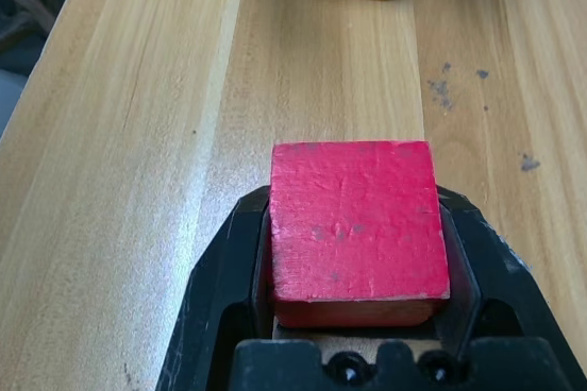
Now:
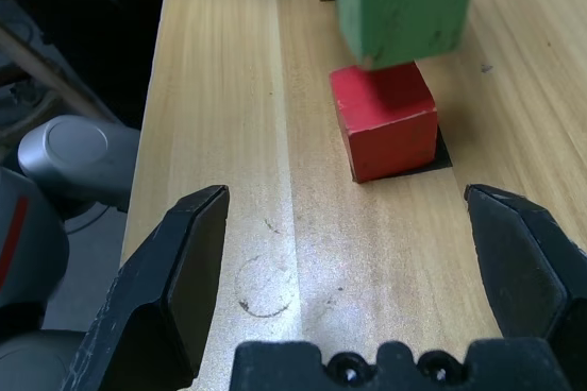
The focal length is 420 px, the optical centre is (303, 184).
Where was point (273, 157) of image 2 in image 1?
[167, 248]
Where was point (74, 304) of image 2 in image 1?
hidden
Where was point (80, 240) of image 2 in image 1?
hidden
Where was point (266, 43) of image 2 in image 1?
[212, 42]
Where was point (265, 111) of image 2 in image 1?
[178, 159]
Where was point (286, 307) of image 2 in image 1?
out of view
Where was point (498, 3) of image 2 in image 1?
[567, 55]
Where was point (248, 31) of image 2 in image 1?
[192, 17]
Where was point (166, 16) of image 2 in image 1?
out of view
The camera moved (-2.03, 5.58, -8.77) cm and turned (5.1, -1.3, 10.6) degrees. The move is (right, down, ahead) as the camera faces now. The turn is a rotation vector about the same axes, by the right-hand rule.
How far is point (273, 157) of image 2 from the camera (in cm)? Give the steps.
In image 1: (167, 248)
Lens distortion: small
With the camera's turn undone = (167, 248) rotated by (-5.1, 1.3, -10.6) degrees = (192, 310)
Shift in y = 310 - 157 = 153 px
Pixels from centre = 310 - 184 = 126 px
Depth = (focal length * move down - pixels from centre * move ahead) / shift = (420 * 5.58 - 126 * (-8.77)) / 153 = (2343.6 - (-1105.02)) / 153 = 3448.62 / 153 = 22.5 cm
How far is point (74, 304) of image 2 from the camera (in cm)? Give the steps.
In image 1: hidden, so can't triangulate
Depth by eye ~ 96.3 cm
